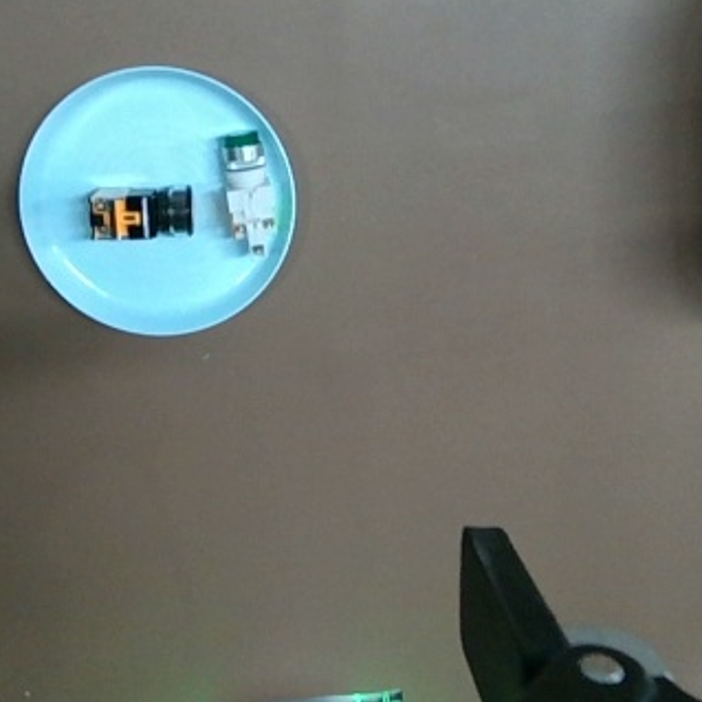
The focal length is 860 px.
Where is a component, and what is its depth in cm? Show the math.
Location: (245, 161)
Edges: (242, 135), (258, 253)
Span in pixels = sqrt((258 - 242)^2 + (253 - 135)^2) = 119 px
True span ≈ 7.8 cm
Depth = focal length * true span / span in pixels = 860 * 7.8 / 119 = 56.4 cm
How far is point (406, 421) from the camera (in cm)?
63.4
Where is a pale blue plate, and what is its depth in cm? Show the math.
Location: (141, 128)
Edges: (20, 201), (295, 201)
Span in pixels = 295 - 20 = 275 px
True span ≈ 18.6 cm
Depth = focal length * true span / span in pixels = 860 * 18.6 / 275 = 58.2 cm
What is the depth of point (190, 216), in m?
0.573
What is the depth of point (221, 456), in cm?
63.6
